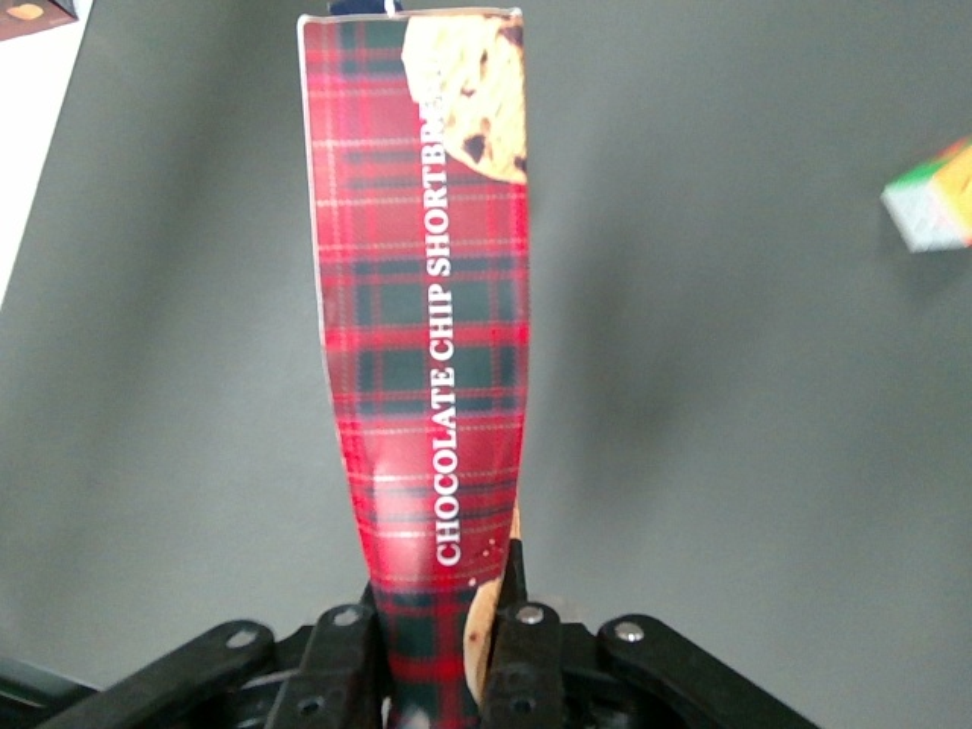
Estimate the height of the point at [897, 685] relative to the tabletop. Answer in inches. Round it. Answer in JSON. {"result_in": 0}
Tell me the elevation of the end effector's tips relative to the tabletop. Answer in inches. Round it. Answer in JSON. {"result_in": 13}
